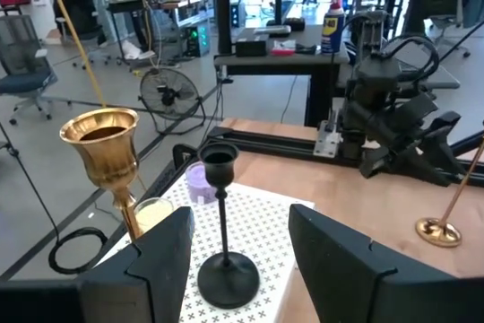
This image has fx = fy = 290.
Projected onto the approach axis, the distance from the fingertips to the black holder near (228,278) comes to 15.0 centimetres.
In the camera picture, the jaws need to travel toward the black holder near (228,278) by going down.
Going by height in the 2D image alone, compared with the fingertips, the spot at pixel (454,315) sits lower.
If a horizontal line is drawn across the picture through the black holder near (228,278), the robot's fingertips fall above it.
